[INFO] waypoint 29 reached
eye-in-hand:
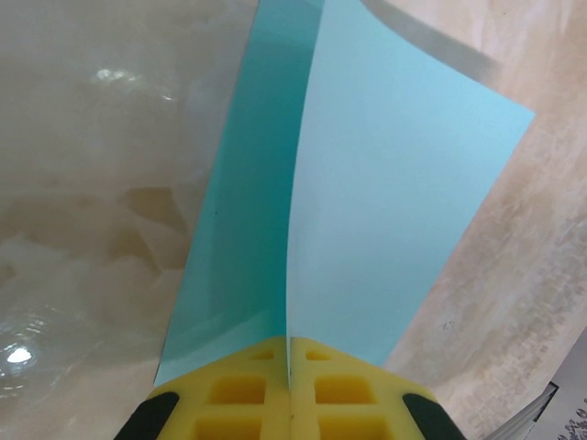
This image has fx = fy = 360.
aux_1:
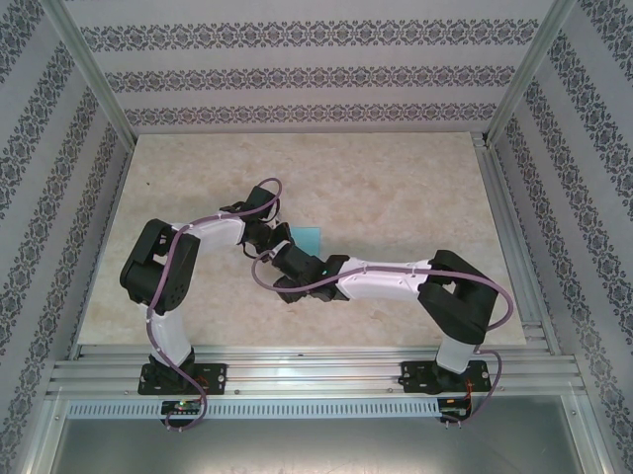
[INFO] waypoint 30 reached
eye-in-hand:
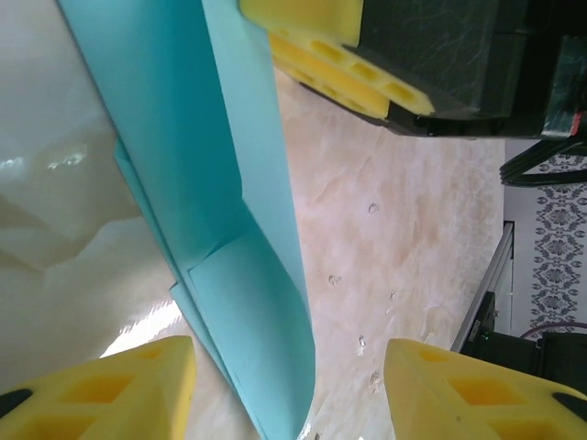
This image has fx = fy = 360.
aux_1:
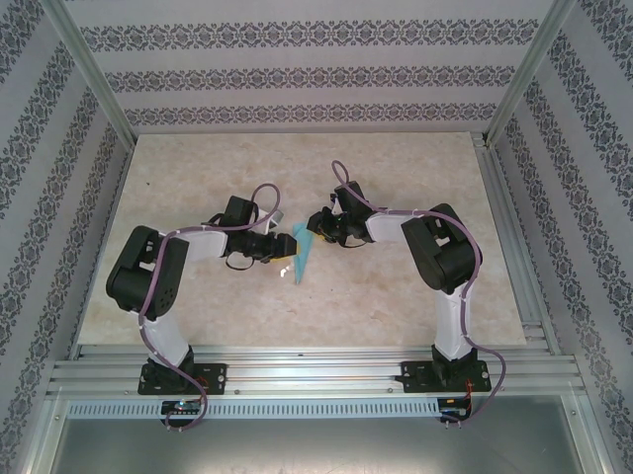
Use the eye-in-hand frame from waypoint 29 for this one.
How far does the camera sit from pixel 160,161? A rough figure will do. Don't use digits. seven centimetres
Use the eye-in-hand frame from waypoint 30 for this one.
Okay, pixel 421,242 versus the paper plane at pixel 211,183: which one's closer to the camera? the paper plane at pixel 211,183
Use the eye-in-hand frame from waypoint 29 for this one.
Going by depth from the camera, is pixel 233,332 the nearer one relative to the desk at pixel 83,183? no
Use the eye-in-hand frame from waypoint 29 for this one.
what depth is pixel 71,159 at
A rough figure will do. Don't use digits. six centimetres
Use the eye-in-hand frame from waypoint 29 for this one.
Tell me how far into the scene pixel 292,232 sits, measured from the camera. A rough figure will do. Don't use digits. ten centimetres
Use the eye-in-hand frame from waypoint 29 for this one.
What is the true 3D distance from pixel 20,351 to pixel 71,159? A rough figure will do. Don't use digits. four centimetres
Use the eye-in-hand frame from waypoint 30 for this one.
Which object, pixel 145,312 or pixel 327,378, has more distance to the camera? pixel 327,378
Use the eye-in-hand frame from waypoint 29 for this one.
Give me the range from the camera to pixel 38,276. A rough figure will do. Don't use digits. seven centimetres
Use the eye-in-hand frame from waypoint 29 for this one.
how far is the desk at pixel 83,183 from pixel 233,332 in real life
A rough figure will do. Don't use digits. six centimetres
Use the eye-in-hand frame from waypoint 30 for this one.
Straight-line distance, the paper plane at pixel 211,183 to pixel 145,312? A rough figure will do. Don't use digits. four centimetres
